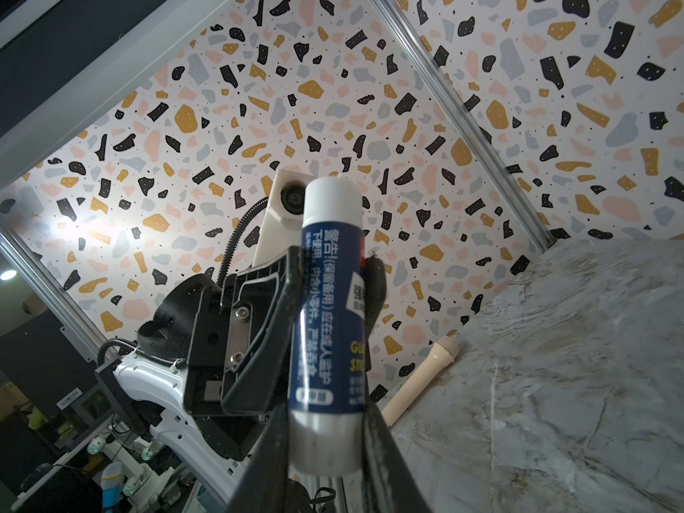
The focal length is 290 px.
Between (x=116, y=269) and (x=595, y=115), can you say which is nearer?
(x=595, y=115)

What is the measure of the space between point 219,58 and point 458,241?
30.10 inches

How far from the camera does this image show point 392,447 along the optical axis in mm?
75

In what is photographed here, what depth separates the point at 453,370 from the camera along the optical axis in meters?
0.619

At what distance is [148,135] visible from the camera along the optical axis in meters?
0.695

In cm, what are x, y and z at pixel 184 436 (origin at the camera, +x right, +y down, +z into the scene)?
(-22.5, 23.9, 39.9)

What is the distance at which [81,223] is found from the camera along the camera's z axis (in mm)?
674

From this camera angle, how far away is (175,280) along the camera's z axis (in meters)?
0.708

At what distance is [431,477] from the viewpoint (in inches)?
18.08

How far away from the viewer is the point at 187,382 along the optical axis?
14.3 centimetres

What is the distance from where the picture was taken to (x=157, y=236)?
700mm

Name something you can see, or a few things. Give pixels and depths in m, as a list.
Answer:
- beige wooden roller (418, 381): 0.617 m
- blue label (330, 311): 0.092 m

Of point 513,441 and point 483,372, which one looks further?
point 483,372

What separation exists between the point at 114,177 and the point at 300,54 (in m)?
0.553

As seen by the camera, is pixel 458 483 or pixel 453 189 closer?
pixel 458 483

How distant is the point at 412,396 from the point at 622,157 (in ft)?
1.832

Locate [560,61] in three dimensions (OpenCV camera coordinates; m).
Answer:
(0.372, -0.312, 0.513)

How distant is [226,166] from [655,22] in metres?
0.778
